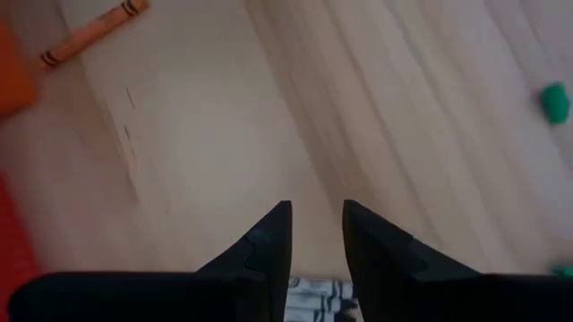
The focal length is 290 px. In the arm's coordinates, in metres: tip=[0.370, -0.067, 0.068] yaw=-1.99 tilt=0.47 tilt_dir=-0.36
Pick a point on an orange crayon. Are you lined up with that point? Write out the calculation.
Orange crayon: at (120, 14)
Going straight down, the gripper lands at: (310, 205)
Gap right in the picture ≈ -0.123 m
Gap up in the picture ≈ 0.122 m
Picture right, in the arm's axes = (cos(yaw), sin(yaw)) = (cos(-1.99), sin(-1.99)) = (-0.407, -0.913)
Picture up, in the arm's axes = (-sin(yaw), cos(yaw)) = (0.913, -0.407)
Move = gap right × picture right + gap up × picture up = -0.123 × (-0.407, -0.913) + 0.122 × (0.913, -0.407) = (0.161, 0.063) m
Target = tip + move = (0.370, -0.067) + (0.161, 0.063) = (0.531, -0.004) m
Distance to move = √(0.161² + 0.063²) = 0.173 m
Lined up (within 0.02 m)? 0.173 ≥ 0.02, so no
